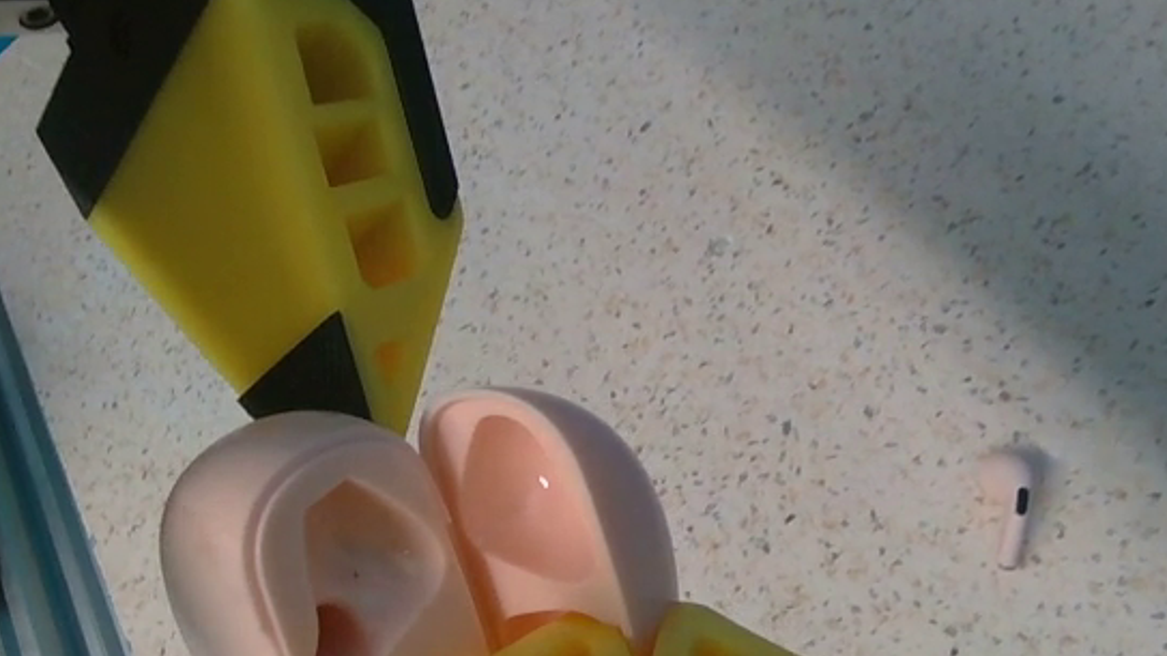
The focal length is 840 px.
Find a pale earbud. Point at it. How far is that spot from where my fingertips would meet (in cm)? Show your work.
Where the fingertips would meet: pixel (645, 654), depth ≈ 9.3 cm
Pale earbud: pixel (1004, 472), depth ≈ 24.0 cm
Forward = object depth − fingertip depth = 24.0 − 9.3 = 14.7 cm
Right of the fingertips ≈ 10.5 cm
Down from the fingertips ≈ 0.3 cm
Total distance = √(forward² + right² + down²) = √(14.7² + 10.5² + 0.3²) = 18.1 cm
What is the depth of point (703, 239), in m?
0.31
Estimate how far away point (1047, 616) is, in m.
0.23
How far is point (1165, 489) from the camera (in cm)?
23.3
